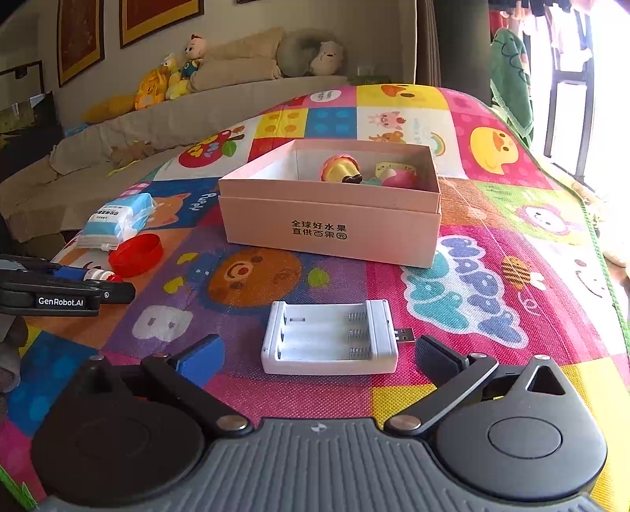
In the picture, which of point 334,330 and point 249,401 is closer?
point 249,401

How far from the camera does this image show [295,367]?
15.4cm

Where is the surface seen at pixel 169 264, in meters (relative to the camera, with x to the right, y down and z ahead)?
(-0.146, -0.002, 0.263)

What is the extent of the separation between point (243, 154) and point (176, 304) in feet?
1.220

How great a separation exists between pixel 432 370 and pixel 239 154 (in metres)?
0.507

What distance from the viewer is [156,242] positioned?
0.922ft

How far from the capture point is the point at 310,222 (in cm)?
24.3

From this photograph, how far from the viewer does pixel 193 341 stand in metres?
0.183

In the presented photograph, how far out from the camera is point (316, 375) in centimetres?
15.9

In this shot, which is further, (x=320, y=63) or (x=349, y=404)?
(x=320, y=63)

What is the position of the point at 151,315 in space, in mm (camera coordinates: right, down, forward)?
(-131, 39, 203)

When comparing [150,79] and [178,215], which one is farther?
[150,79]

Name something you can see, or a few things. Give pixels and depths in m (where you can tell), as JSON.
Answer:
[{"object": "red lid", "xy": [136, 254]}, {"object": "pink box", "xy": [331, 229], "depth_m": 0.241}, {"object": "battery charger", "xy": [329, 337], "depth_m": 0.167}]

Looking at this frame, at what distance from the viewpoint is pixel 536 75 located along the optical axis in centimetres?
188.2

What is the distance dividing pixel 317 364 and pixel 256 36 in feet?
5.069

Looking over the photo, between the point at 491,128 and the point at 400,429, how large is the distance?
25.27 inches

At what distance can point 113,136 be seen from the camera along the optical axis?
4.368 feet

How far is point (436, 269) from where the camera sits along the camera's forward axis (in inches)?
9.29
